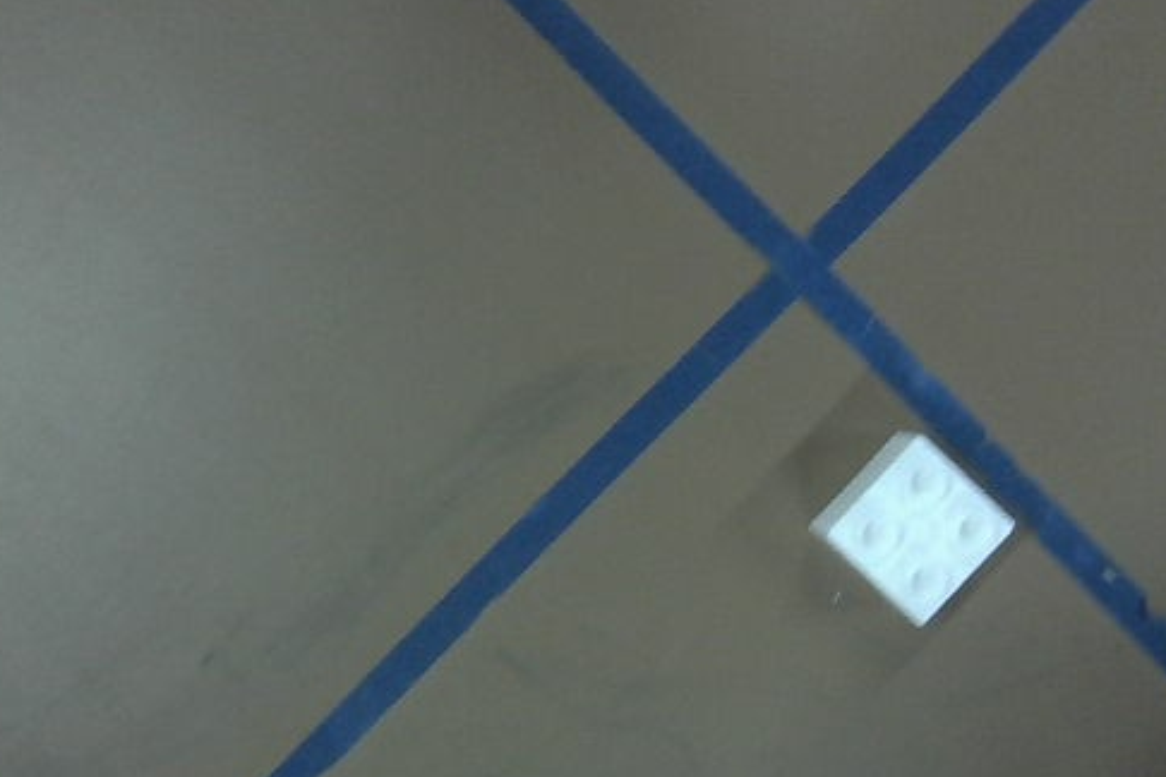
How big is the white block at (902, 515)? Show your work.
True size ≈ 3.4 cm
Edges: (860, 475), (967, 577)
Apparent size = √((967 - 860)² + (577 - 475)²) = 148 px
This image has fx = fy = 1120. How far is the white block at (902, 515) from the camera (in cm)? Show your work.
Depth = focal length · true size / apparent size = 1120 · 3.4 / 148 = 25.7 cm
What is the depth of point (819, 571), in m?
0.282
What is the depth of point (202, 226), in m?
0.274
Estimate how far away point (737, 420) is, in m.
0.279
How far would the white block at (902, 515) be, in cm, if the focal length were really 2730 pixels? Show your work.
Depth = focal length · true size / apparent size = 2730 · 3.4 / 148 = 62.7 cm
